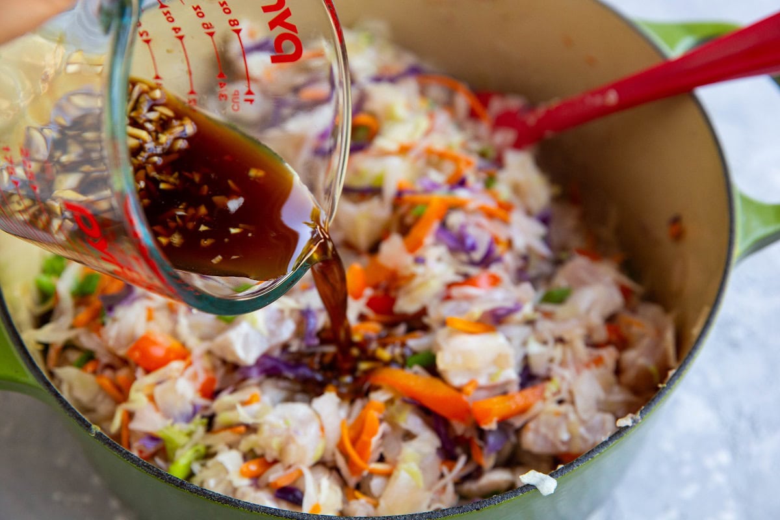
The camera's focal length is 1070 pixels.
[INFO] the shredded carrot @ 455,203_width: 5 mm
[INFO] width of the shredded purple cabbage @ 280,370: 6 mm
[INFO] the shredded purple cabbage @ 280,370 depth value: 377 mm
